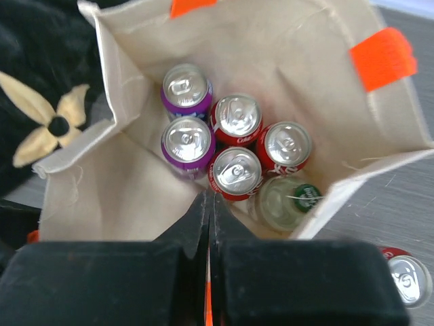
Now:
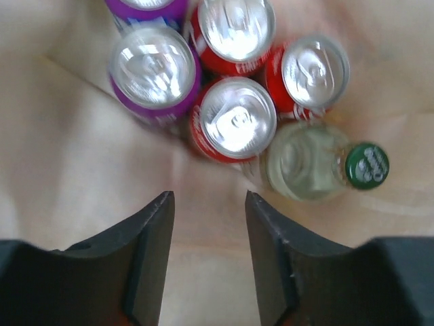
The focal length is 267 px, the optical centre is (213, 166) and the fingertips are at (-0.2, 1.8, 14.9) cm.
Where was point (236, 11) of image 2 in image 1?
[237, 109]
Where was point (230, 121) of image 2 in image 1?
[232, 172]
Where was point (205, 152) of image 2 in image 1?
[215, 191]
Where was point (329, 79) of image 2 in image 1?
[297, 147]
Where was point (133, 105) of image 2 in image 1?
[174, 161]
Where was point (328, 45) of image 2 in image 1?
[296, 127]
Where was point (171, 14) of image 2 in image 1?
[200, 110]
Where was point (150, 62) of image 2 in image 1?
[185, 137]
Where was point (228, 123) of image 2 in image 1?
[230, 173]
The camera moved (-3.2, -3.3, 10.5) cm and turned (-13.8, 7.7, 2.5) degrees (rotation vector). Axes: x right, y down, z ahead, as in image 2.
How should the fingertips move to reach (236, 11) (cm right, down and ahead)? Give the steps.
Same point in image 1: (237, 109)
Lens distortion: small
With the camera's turn undone = (237, 109) rotated by (13.8, -7.7, -2.5) degrees = (197, 37)
Disparity in x = 197 - 236 = -39 px
Pixels from centre = 197 - 213 = -16 px
Depth = (focal length * move right - pixels from centre * move ahead) / disparity = (267 * (-3.2) - (-16) * 10.5) / (-39) = (-854.4 - (-168)) / (-39) = -686.4 / (-39) = 17.6 cm
Right of the camera = (x - centre x) * depth / focal length = (236 - 213) * 17.6 / 267 = 1.5 cm
Down from the camera = (y - centre y) * depth / focal length = (11 - 166) * 17.6 / 267 = -10.2 cm
From the fingertips = (right, down, depth) - fingertips = (1.5, -10.2, 17.6) - (-0.2, 1.8, 14.9) = (1.7, -12.0, 2.7) cm
Between the fingers? no
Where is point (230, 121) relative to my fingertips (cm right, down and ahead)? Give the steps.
Same point in image 1: (232, 172)
Lens distortion: small
With the camera's turn undone = (232, 172) rotated by (13.8, -7.7, -2.5) degrees = (195, 107)
Disparity in x = 195 - 230 = -35 px
Pixels from centre = 195 - 213 = -18 px
Depth = (focal length * move right - pixels from centre * move ahead) / disparity = (267 * (-3.2) - (-18) * 10.5) / (-35) = (-854.4 - (-189)) / (-35) = -665.4 / (-35) = 19.0 cm
Right of the camera = (x - centre x) * depth / focal length = (230 - 213) * 19.0 / 267 = 1.2 cm
Down from the camera = (y - centre y) * depth / focal length = (121 - 166) * 19.0 / 267 = -3.2 cm
From the fingertips = (right, down, depth) - fingertips = (1.2, -3.2, 19.0) - (-0.2, 1.8, 14.9) = (1.4, -5.0, 4.1) cm
Between the fingers? no
